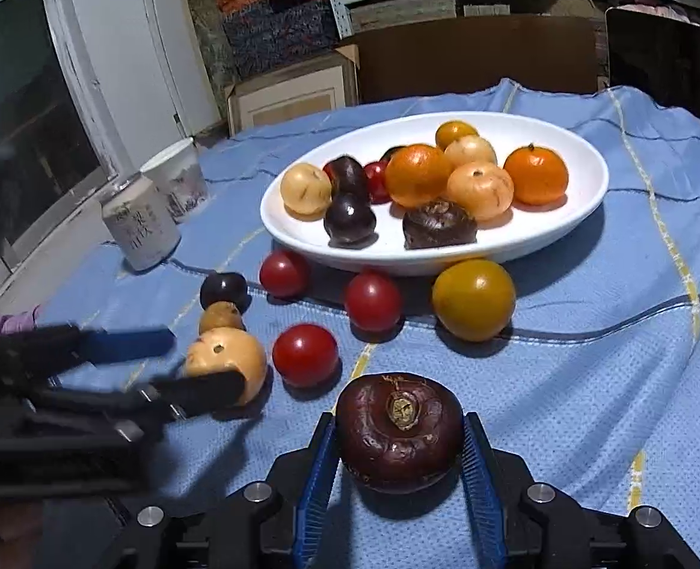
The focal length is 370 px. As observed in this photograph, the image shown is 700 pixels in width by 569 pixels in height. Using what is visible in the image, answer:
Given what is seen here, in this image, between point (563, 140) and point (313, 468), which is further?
point (563, 140)

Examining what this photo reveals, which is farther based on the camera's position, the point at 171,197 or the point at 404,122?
the point at 171,197

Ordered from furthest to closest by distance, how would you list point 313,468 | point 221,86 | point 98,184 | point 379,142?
point 221,86
point 98,184
point 379,142
point 313,468

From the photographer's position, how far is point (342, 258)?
7.14 inches

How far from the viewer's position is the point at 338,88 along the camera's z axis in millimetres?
1240

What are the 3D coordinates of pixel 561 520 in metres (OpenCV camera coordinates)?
(0.042, 0.048, 0.055)

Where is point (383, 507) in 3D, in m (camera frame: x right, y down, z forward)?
(0.010, 0.081, 0.118)

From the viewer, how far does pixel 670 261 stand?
0.150 m

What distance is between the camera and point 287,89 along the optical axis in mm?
1328

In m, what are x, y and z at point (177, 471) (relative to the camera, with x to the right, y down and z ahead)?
(-0.090, 0.089, 0.154)

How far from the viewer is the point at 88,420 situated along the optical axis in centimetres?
8.3

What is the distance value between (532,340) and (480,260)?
1.78 inches

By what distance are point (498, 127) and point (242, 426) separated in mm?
325

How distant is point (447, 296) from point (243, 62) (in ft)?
5.840

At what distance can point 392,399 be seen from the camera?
111mm

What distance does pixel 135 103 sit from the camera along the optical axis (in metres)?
1.166

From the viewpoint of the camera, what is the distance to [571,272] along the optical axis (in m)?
0.180

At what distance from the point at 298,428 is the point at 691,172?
388mm

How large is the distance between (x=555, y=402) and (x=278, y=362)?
0.389 feet

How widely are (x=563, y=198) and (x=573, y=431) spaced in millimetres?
175

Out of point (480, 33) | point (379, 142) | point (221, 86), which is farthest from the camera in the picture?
point (221, 86)

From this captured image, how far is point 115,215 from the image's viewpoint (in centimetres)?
30.2

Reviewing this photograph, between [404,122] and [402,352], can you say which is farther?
[404,122]
